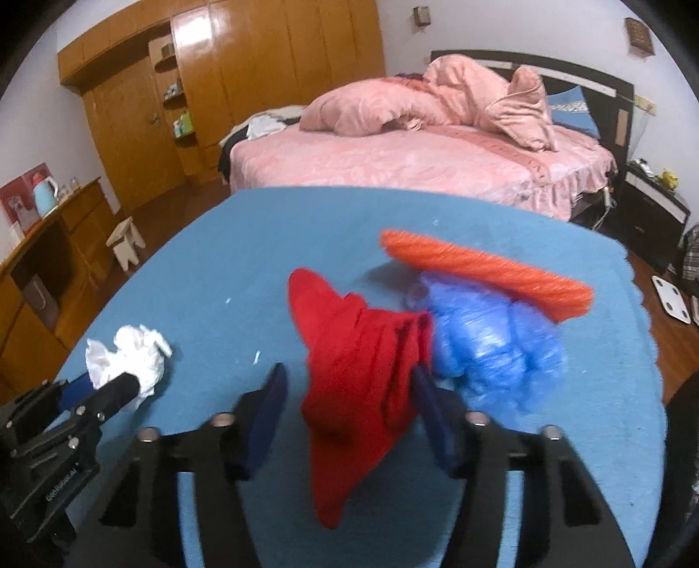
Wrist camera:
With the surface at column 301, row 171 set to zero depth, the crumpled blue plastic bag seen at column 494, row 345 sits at -0.425 m.
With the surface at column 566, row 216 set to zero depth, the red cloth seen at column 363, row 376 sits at -0.550 m.
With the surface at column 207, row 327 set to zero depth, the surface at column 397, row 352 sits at -0.065 m.
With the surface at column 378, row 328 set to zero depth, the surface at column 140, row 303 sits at 0.089 m.
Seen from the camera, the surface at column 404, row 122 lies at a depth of 0.784 m.
